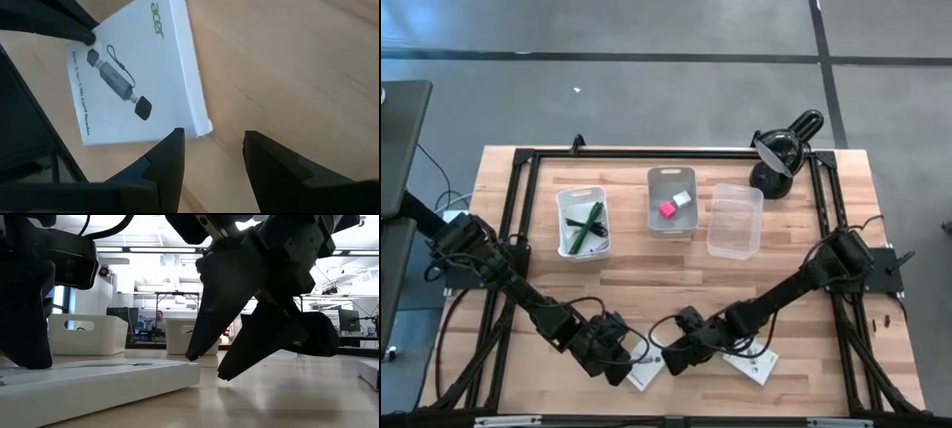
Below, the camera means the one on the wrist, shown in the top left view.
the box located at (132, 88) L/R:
Left.
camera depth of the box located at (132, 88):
136 mm.
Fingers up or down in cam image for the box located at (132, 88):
Up.
